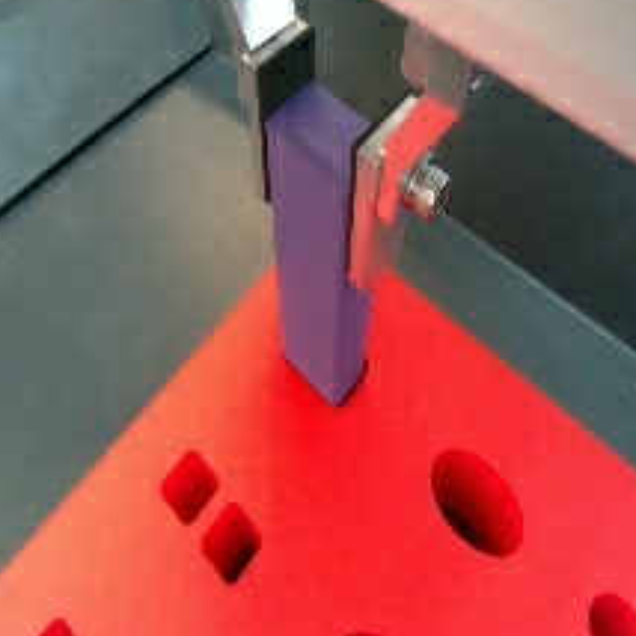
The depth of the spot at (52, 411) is 25.4 cm.
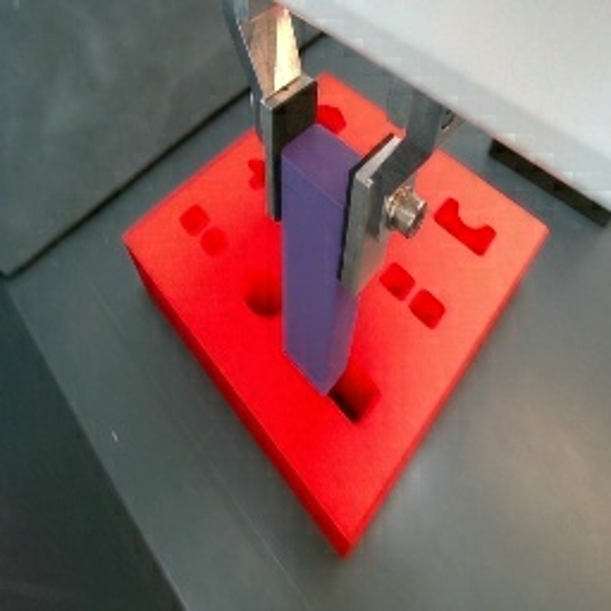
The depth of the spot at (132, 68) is 36.9 cm.
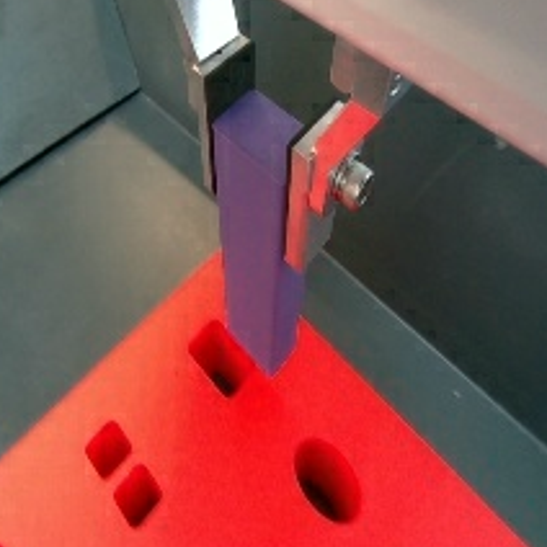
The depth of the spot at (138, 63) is 41.4 cm.
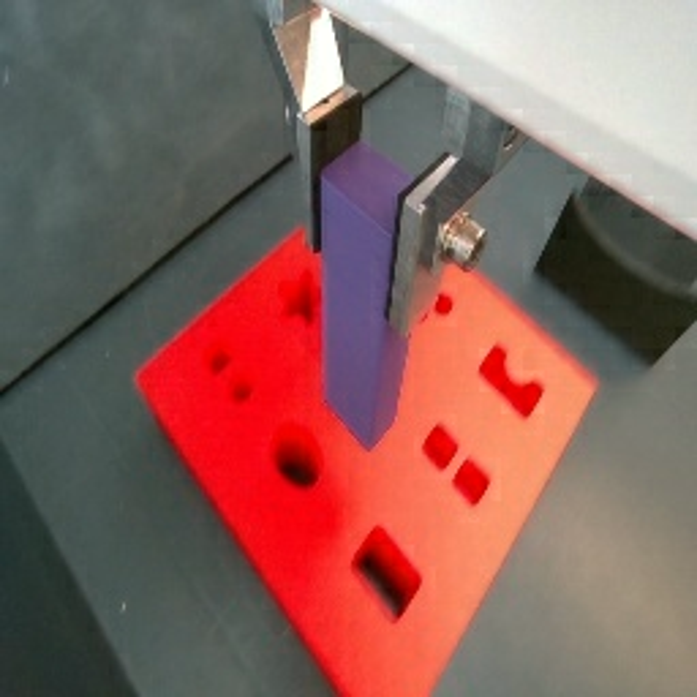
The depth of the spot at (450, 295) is 32.5 cm.
